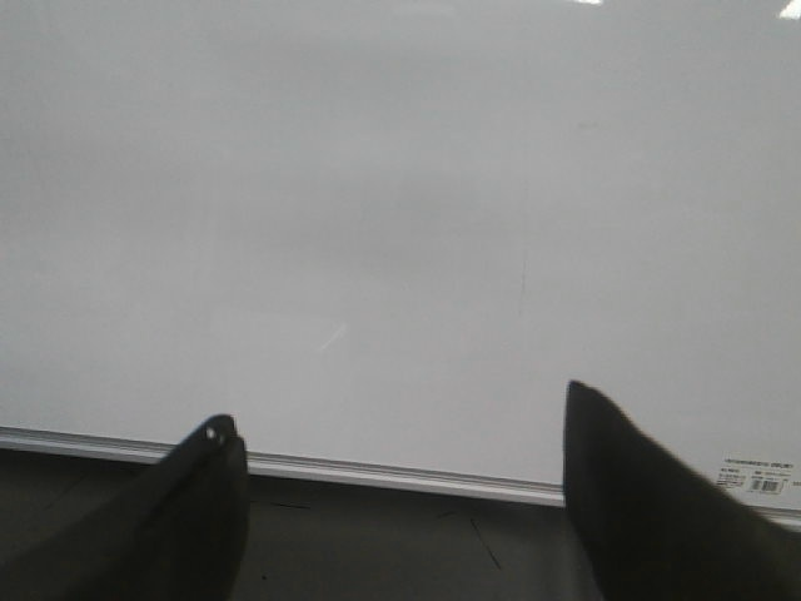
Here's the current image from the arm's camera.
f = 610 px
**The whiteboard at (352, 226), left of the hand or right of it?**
left

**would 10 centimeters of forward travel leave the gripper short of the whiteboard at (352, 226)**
yes

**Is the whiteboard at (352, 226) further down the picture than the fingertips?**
no

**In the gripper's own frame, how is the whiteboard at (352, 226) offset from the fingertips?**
left 3.1 centimeters / down 2.3 centimeters / forward 25.2 centimeters

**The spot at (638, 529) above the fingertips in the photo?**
no

